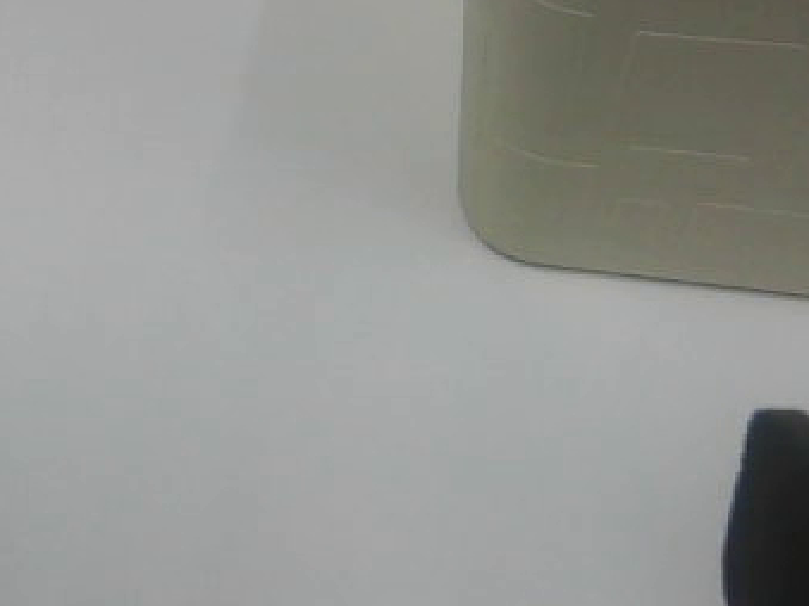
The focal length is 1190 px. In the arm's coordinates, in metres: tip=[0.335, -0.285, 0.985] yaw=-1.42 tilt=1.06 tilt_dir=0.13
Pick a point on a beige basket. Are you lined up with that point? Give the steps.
Beige basket: at (714, 106)
Going straight down, the gripper lands: below the picture
Offset right in the picture ≈ 0.120 m
Offset up in the picture ≈ 0.187 m
Picture right, in the arm's axes = (cos(yaw), sin(yaw)) = (cos(-1.42), sin(-1.42)) = (0.150, -0.989)
Picture up, in the arm's axes = (-sin(yaw), cos(yaw)) = (0.989, 0.150)
Move = offset right × picture right + offset up × picture up = 0.120 × (0.150, -0.989) + 0.187 × (0.989, 0.150) = (0.203, -0.091) m
Target = tip + move = (0.335, -0.285) + (0.203, -0.091) = (0.538, -0.376) m
Length of the move = √(0.203² + (-0.091)²) = 0.222 m
Lined up (within 0.02 m)? 0.222 ≥ 0.02, so no
